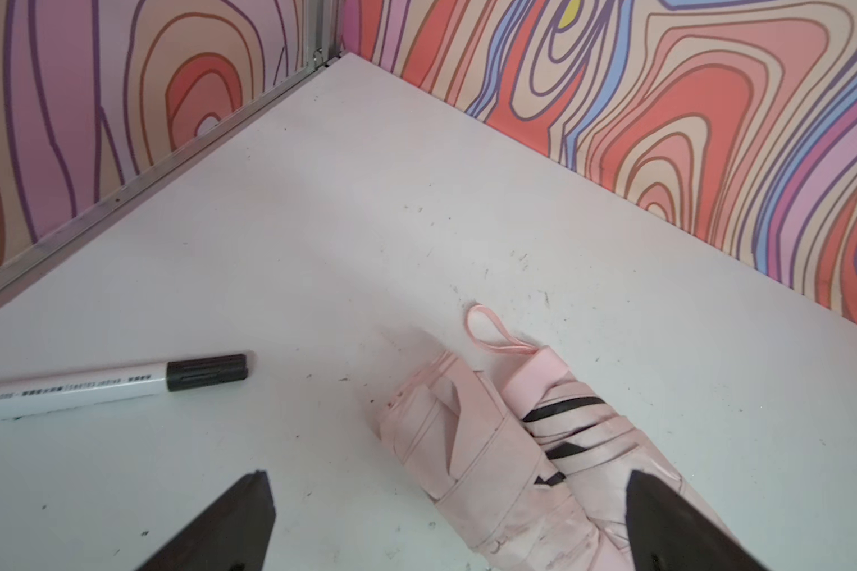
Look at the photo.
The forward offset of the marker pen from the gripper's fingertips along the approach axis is 79mm.
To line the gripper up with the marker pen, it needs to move 197mm left.
